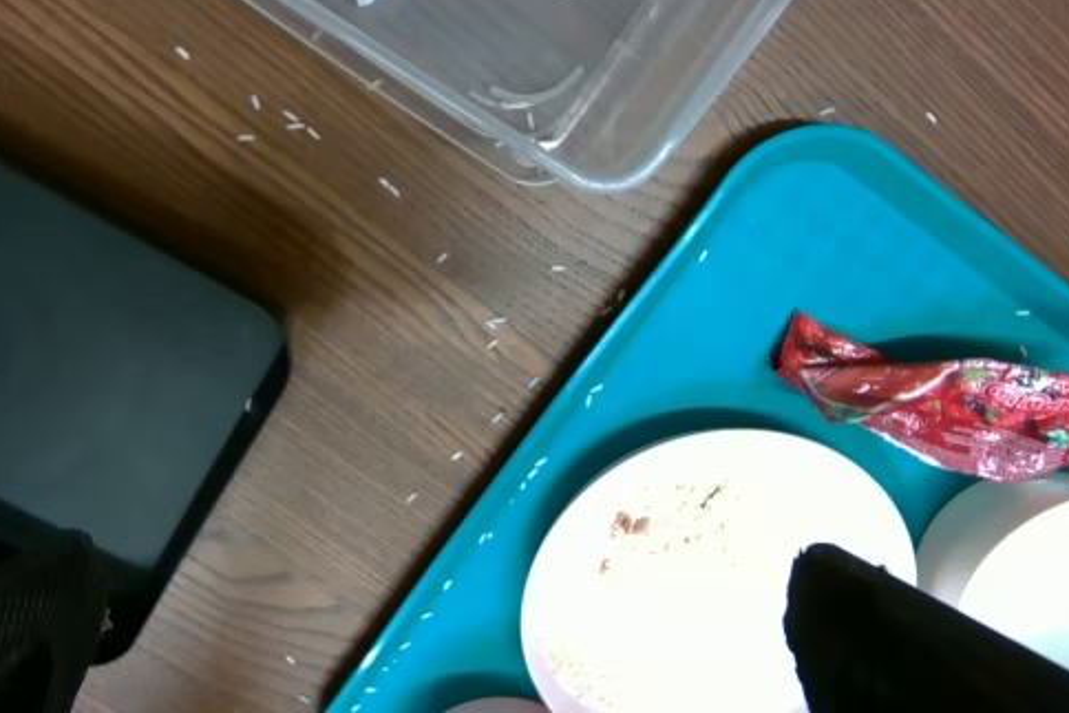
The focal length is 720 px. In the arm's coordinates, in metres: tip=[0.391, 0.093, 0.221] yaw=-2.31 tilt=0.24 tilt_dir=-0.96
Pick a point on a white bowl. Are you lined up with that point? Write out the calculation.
White bowl: pixel (654, 625)
Spot straight below the gripper: (419, 279)
Offset right in the image ≈ 0.116 m
Offset up in the image ≈ -0.170 m
Image right, in the arm's axes = (cos(yaw), sin(yaw)) = (cos(-2.31), sin(-2.31)) = (-0.674, -0.739)
Image up, in the arm's axes = (-sin(yaw), cos(yaw)) = (0.739, -0.674)
Move = offset right × image right + offset up × image up = 0.116 × (-0.674, -0.739) + (-0.170) × (0.739, -0.674) = (-0.204, 0.029) m
New position = tip + move = (0.391, 0.093) + (-0.204, 0.029) = (0.187, 0.122) m
Distance to move = √((-0.204)² + 0.029²) = 0.206 m
Lined up (within 0.02 m)? 0.206 ≥ 0.02, so no
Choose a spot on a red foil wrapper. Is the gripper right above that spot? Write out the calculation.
Red foil wrapper: pixel (992, 418)
Spot straight below the gripper: (419, 279)
Offset right in the image ≈ 0.243 m
Offset up in the image ≈ -0.052 m
Image right, in the arm's axes = (cos(yaw), sin(yaw)) = (cos(-2.31), sin(-2.31)) = (-0.674, -0.739)
Image up, in the arm's axes = (-sin(yaw), cos(yaw)) = (0.739, -0.674)
Move = offset right × image right + offset up × image up = 0.243 × (-0.674, -0.739) + (-0.052) × (0.739, -0.674) = (-0.202, -0.145) m
New position = tip + move = (0.391, 0.093) + (-0.202, -0.145) = (0.189, -0.052) m
Distance to move = √((-0.202)² + (-0.145)²) = 0.249 m
Lined up (within 0.02 m)? 0.249 ≥ 0.02, so no
